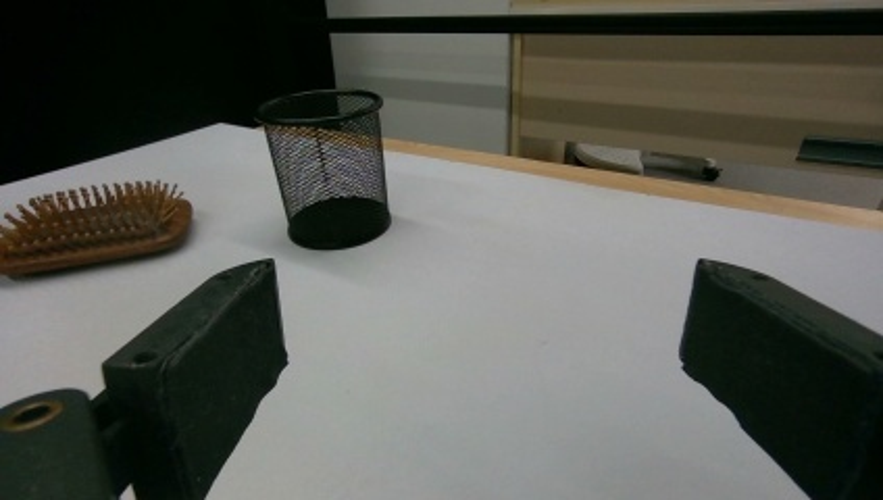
The horizontal direction the cup must move in the image to reach the hairbrush is left.
The answer for where the hairbrush is vertically in the image relative to the cup is down.
